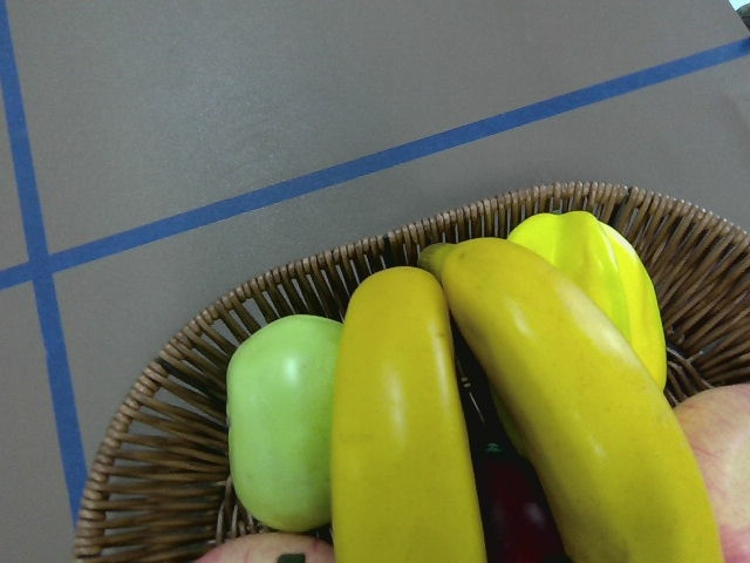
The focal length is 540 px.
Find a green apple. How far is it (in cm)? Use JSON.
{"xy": [283, 411], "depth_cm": 18.0}
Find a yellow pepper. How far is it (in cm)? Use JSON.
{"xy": [598, 270], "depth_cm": 19.3}
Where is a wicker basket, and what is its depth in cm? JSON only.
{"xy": [177, 388], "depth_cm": 22.1}
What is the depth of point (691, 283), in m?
0.243
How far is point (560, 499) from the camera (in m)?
0.151
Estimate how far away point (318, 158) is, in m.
0.281
